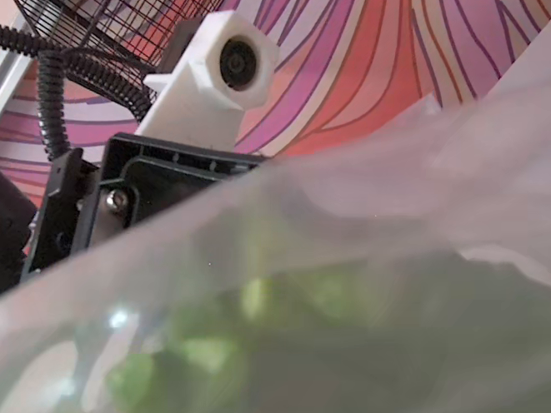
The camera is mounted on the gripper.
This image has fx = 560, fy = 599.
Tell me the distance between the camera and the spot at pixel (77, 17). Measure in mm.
Around 492 mm.
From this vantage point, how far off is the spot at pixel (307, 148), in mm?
It's 596 mm away.
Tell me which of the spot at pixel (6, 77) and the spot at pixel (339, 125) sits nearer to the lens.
The closer one is the spot at pixel (6, 77).
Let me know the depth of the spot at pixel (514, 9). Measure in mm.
The depth is 571 mm.
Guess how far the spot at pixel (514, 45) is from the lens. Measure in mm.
586 mm or so.
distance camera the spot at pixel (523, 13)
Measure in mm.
It's about 575 mm away.
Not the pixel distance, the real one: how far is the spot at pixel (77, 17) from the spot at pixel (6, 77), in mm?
Just about 89 mm.
